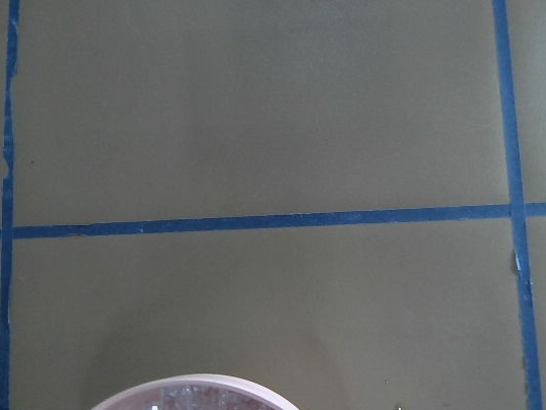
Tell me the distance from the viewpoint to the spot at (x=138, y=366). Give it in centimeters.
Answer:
37.3 centimeters
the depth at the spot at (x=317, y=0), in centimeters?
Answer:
37.6 centimeters
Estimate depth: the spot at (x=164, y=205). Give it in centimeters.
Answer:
38.0 centimeters
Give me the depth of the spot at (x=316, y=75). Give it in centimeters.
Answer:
37.2 centimeters
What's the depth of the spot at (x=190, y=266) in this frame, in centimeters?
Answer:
37.4 centimeters
